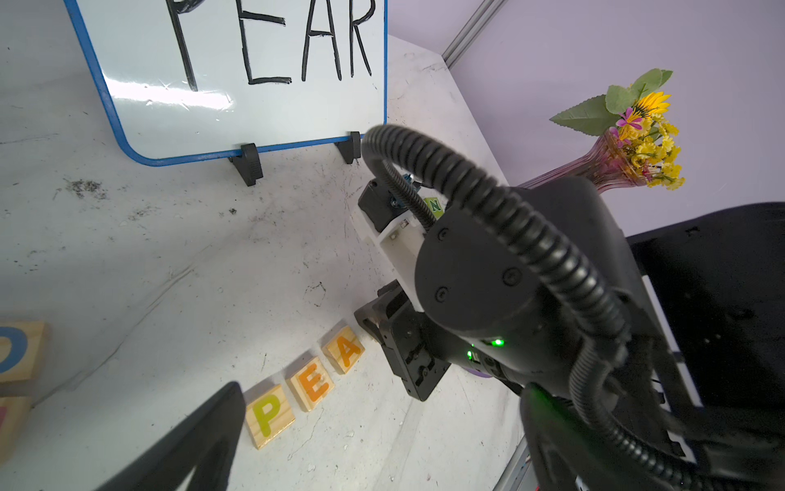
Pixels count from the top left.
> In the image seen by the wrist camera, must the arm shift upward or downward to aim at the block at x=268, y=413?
Down
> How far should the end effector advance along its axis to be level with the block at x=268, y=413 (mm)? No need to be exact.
Approximately 68 millimeters
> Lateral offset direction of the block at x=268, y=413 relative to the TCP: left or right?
Left
